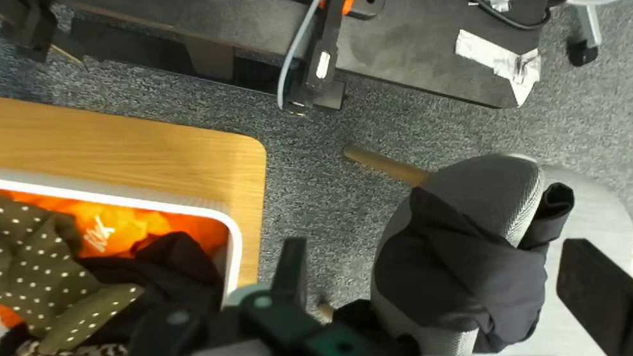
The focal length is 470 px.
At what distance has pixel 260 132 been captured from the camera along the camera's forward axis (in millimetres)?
1174

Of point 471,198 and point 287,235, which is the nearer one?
point 471,198

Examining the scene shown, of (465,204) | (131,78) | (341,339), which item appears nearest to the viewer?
(341,339)

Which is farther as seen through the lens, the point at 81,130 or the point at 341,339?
the point at 81,130

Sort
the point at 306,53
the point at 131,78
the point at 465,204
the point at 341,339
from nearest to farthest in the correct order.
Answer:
the point at 341,339 < the point at 306,53 < the point at 465,204 < the point at 131,78

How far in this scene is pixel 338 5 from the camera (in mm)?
367

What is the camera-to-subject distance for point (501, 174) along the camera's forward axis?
533 mm

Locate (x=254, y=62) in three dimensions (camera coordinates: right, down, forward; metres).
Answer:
(-0.131, -0.247, 1.028)

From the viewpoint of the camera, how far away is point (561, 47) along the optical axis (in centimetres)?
128.1

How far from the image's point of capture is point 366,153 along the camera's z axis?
1.088 m

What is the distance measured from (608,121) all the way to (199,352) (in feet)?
5.016

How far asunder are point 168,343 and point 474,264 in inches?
15.35

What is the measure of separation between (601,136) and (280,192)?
947 mm

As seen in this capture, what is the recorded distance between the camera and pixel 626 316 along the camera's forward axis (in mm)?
118

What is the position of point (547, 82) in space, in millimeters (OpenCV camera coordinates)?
(644, -265, 1284)

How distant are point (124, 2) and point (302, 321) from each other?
332 mm

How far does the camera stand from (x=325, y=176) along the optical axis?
1.208m

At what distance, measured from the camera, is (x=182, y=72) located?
1.028 metres

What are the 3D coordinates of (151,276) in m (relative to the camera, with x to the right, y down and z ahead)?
(-0.151, 0.091, 0.444)

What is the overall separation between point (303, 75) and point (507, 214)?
24.5 cm

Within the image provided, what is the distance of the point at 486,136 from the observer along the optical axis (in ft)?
4.156

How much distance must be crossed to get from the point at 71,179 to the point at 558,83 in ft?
4.112

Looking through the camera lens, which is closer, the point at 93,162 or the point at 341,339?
the point at 341,339
